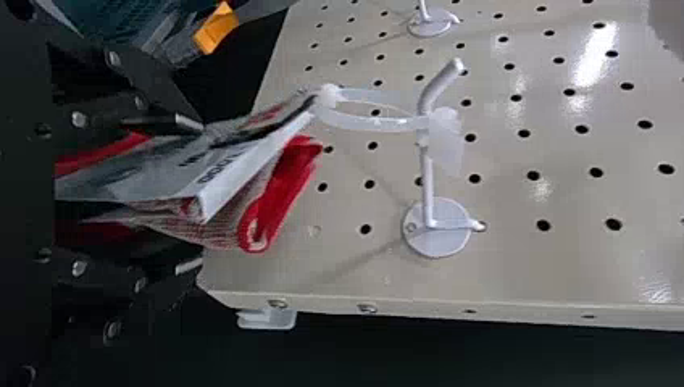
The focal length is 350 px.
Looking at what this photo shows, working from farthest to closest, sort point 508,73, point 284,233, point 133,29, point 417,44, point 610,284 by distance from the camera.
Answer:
point 133,29, point 417,44, point 508,73, point 284,233, point 610,284

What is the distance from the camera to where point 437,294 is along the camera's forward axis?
0.534ft

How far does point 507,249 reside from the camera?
0.542 ft

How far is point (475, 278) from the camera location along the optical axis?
162mm

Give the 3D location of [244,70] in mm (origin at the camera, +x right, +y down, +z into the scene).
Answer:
(-96, -114, 326)

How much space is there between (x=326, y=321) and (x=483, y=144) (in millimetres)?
146

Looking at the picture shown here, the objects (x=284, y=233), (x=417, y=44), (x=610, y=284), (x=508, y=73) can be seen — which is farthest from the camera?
(x=417, y=44)

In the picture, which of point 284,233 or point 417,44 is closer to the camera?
point 284,233

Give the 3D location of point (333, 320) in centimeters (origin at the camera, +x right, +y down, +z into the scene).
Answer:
(-0.9, 8.3, 22.6)

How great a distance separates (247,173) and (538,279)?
0.133m

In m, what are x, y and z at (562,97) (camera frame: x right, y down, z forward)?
(0.126, -0.055, 0.204)

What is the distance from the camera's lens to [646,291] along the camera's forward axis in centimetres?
14.3

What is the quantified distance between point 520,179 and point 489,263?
0.050 metres

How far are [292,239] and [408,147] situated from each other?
8.8 cm

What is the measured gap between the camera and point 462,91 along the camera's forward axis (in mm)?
226

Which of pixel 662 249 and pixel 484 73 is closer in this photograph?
pixel 662 249

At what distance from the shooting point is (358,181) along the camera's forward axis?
208mm

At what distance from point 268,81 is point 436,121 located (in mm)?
213

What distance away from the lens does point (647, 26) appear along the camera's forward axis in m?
0.216

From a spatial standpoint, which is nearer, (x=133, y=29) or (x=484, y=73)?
(x=484, y=73)

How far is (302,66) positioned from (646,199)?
0.781 feet

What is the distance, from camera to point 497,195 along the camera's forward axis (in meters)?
0.181

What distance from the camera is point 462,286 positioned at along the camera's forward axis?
0.162m
